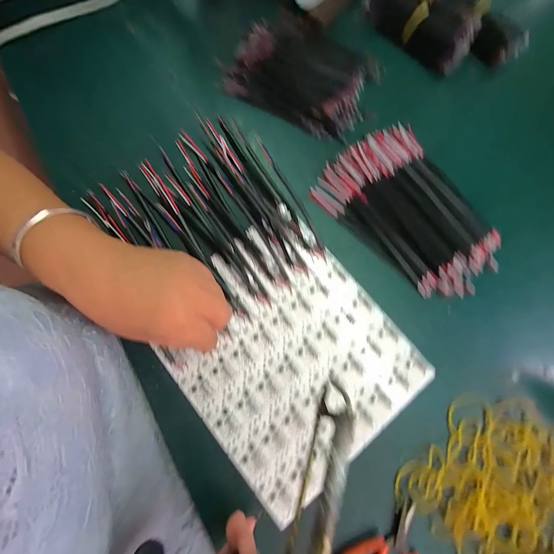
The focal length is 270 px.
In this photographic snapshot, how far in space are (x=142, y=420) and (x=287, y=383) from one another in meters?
0.143

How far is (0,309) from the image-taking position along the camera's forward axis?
0.544ft

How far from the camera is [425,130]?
38.9cm

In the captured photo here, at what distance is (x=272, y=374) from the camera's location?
269 millimetres

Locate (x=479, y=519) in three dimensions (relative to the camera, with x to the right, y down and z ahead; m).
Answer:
(0.182, 0.218, 0.243)

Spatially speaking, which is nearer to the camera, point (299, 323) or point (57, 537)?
point (57, 537)

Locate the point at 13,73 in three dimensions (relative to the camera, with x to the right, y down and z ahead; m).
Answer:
(-0.344, -0.266, 0.354)

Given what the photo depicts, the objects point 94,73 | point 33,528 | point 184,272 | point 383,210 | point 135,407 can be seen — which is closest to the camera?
point 33,528

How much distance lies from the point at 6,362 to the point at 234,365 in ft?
0.547

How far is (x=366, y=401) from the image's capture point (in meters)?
0.268

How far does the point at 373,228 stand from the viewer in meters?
0.303

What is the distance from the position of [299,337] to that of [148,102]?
0.381 meters

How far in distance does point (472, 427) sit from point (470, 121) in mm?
402

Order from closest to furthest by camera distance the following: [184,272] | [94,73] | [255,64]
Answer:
[184,272] < [255,64] < [94,73]

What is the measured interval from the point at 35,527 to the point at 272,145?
14.50 inches

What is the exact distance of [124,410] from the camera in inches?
9.73

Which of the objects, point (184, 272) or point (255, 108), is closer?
point (184, 272)

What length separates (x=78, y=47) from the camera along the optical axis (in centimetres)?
36.5

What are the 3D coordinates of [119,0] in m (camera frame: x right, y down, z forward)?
(-0.215, -0.378, 0.370)

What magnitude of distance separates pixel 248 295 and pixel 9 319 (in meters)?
0.180

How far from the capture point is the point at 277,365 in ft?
0.892

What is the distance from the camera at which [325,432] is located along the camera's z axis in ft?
0.617

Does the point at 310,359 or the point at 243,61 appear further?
the point at 243,61
